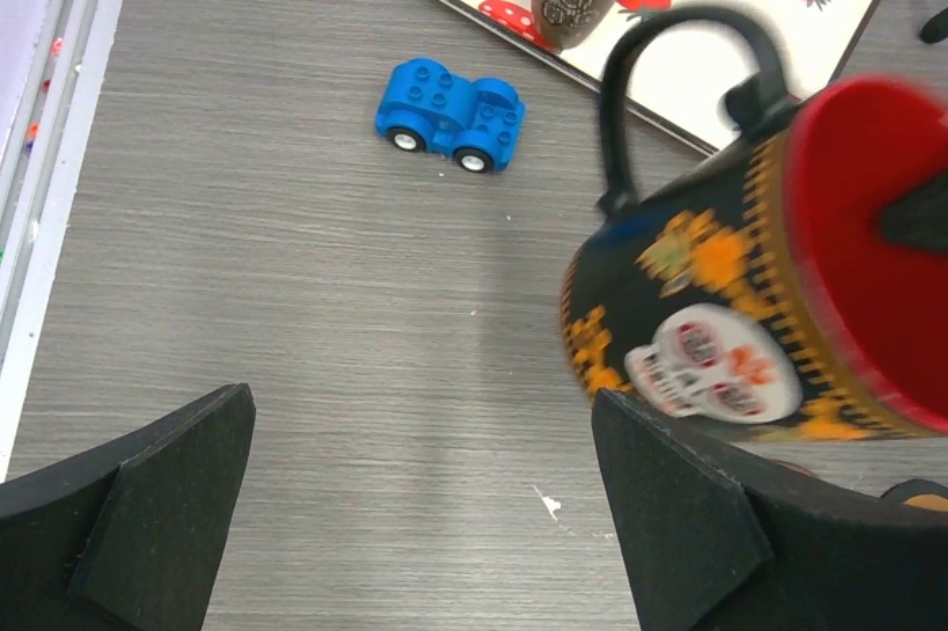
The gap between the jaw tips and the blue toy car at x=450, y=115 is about 27.5 cm.
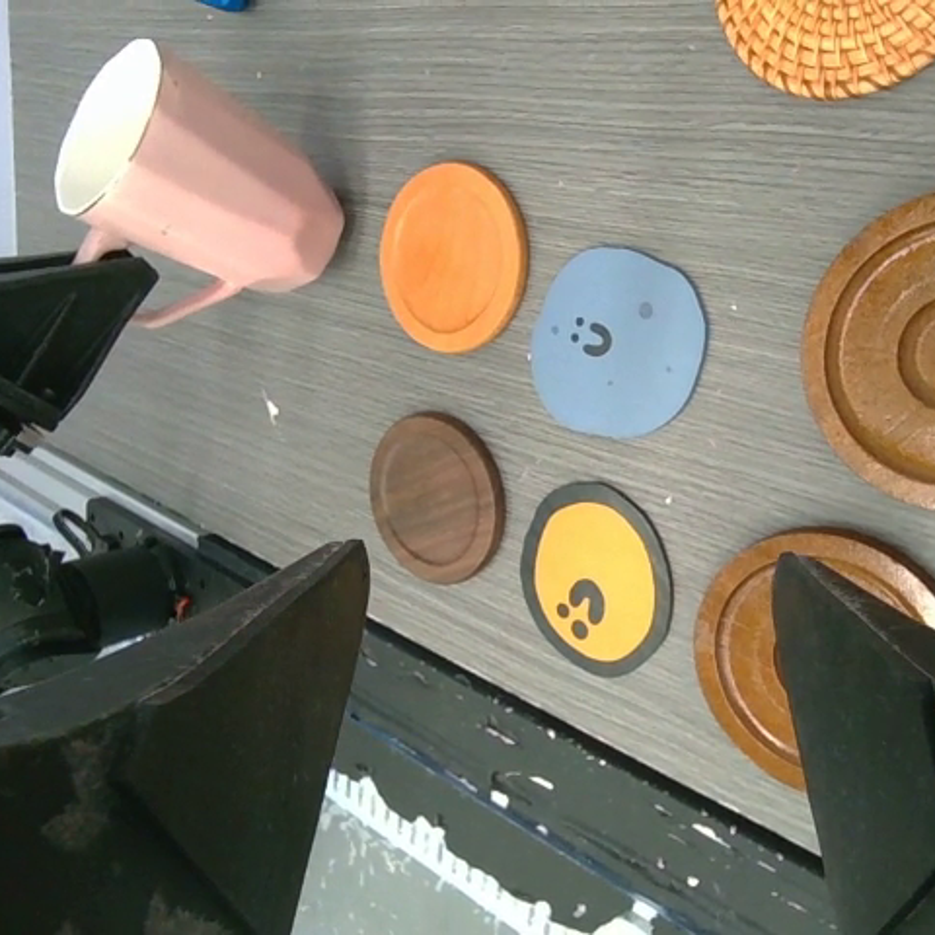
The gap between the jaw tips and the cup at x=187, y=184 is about 30.3 cm.
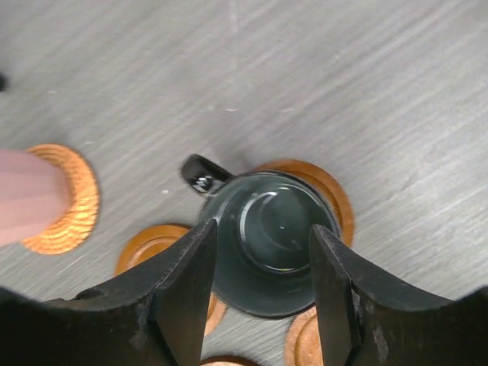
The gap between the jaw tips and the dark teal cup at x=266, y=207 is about 13.8 cm.
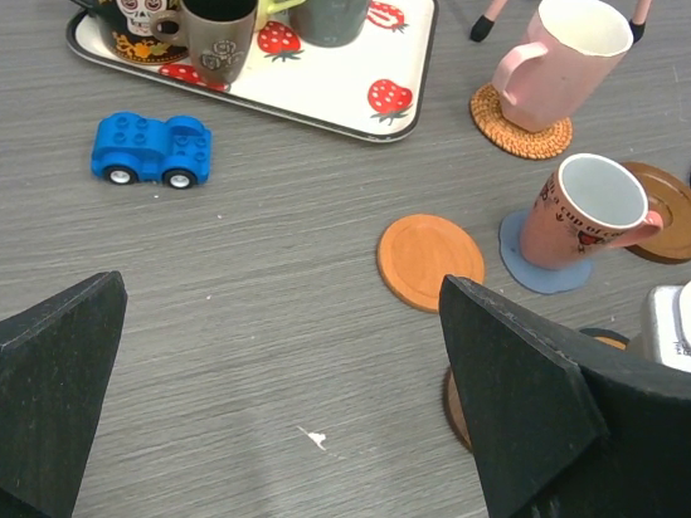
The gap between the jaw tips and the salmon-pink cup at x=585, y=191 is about 36.4 cm.
